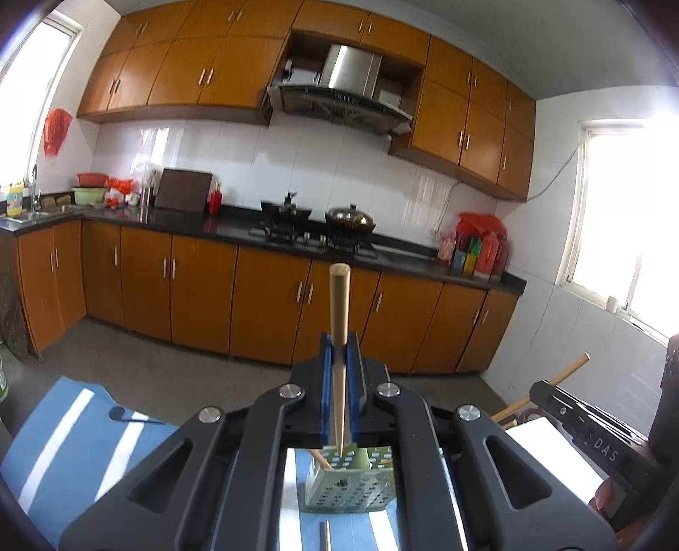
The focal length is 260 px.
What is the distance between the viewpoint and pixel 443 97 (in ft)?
4.297

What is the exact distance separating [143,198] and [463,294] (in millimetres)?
2307

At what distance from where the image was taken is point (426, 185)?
1.845m

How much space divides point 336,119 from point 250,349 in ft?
5.077

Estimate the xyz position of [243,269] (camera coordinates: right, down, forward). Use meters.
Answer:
(-0.481, -0.036, 1.258)

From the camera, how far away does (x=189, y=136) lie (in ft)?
4.828

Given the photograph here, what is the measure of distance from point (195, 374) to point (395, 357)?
120.6 cm

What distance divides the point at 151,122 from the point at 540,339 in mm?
3256

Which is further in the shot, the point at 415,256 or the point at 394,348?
the point at 415,256

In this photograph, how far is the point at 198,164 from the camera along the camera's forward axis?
1.548 meters

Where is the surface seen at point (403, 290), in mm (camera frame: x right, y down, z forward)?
(361, 77, 1433)

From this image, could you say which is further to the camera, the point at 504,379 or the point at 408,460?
the point at 504,379

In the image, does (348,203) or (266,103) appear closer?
(266,103)

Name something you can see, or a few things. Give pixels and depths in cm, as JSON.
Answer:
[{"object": "kitchen counter", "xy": [284, 246], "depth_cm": 126.7}, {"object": "perforated green holder", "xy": [350, 488], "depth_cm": 23.0}]

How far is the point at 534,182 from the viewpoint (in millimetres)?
1533

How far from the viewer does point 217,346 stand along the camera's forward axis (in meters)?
1.369

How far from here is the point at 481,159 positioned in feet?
4.838

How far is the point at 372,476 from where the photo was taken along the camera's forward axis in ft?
0.724
